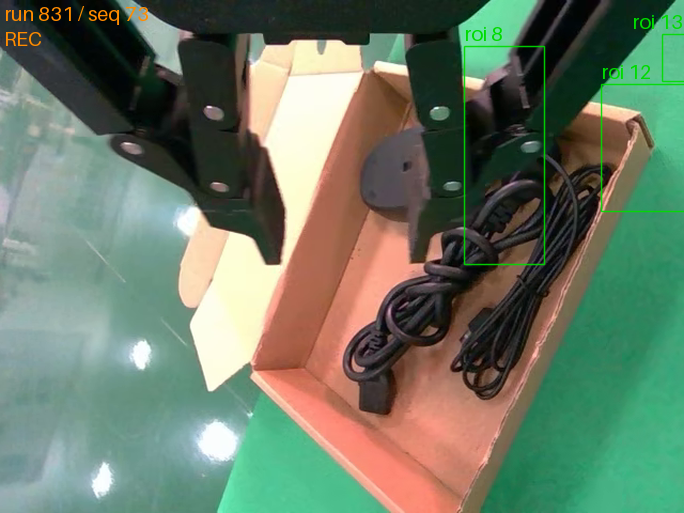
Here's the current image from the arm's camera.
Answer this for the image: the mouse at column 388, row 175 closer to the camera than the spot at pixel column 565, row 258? No.
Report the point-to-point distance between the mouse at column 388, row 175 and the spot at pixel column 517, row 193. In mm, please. 91 mm.
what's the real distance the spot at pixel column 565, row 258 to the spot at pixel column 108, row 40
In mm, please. 222 mm.
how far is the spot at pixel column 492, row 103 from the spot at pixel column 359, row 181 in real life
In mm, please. 230 mm.
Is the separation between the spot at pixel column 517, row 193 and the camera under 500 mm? Yes.
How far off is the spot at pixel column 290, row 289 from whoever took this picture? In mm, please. 333 mm.
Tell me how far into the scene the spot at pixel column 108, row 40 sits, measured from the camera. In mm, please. 94 mm.
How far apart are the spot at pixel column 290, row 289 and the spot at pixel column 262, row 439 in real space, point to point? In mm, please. 144 mm.
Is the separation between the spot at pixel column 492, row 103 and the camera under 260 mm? Yes.
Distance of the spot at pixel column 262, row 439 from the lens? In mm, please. 391 mm.
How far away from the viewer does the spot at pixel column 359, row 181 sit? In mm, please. 333 mm.
